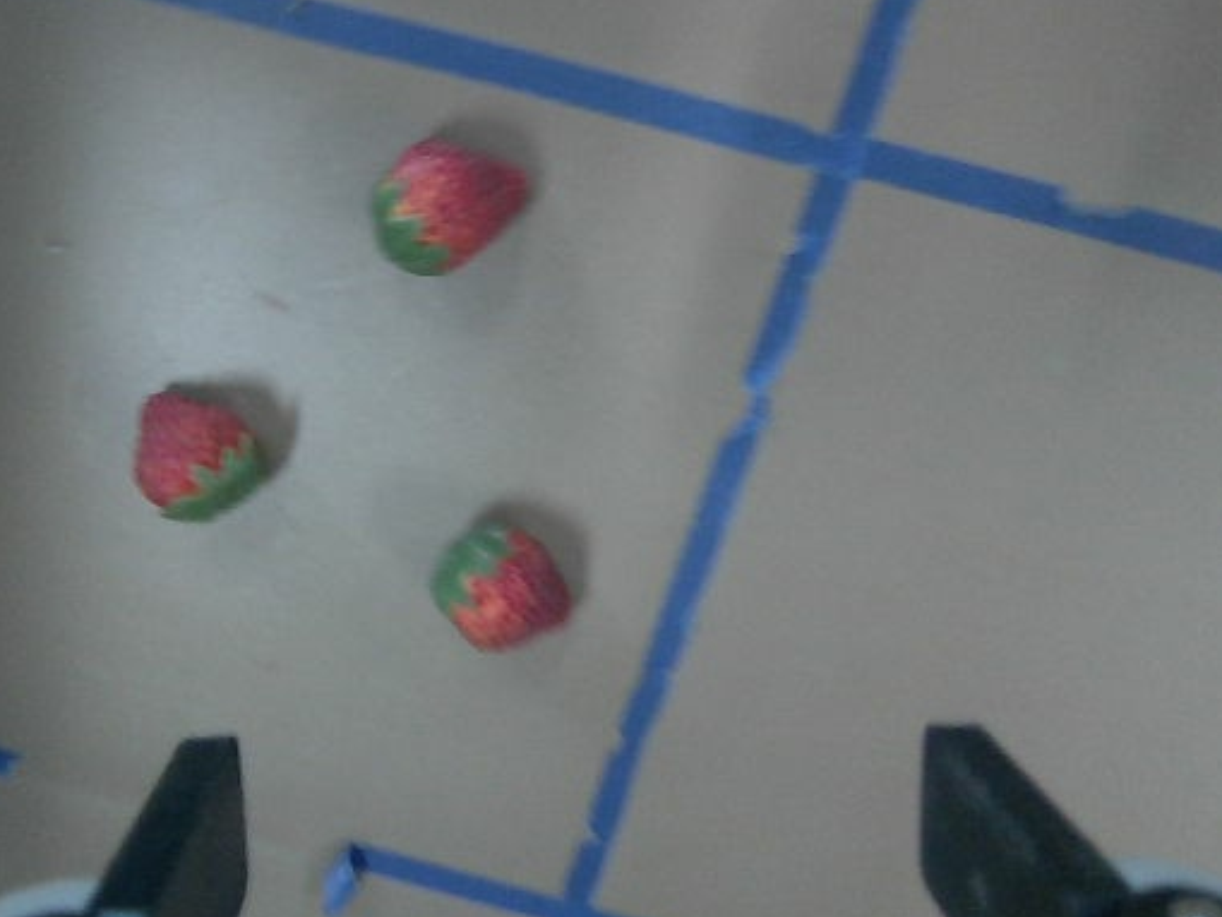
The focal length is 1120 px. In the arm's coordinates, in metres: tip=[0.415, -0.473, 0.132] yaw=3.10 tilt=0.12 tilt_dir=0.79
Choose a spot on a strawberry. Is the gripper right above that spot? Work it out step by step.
Strawberry: pixel (447, 198)
Going straight down, the gripper lands at: (584, 471)
Gap right in the picture ≈ -0.030 m
Gap up in the picture ≈ 0.075 m
Picture right, in the arm's axes = (cos(yaw), sin(yaw)) = (cos(3.10), sin(3.10)) = (-0.999, 0.042)
Picture up, in the arm's axes = (-sin(yaw), cos(yaw)) = (-0.042, -0.999)
Move = gap right × picture right + gap up × picture up = -0.030 × (-0.999, 0.042) + 0.075 × (-0.042, -0.999) = (0.027, -0.076) m
Target = tip + move = (0.415, -0.473) + (0.027, -0.076) = (0.442, -0.549) m
Length of the move = √(0.027² + (-0.076)²) = 0.081 m
Lined up (within 0.02 m)? 0.081 ≥ 0.02, so no
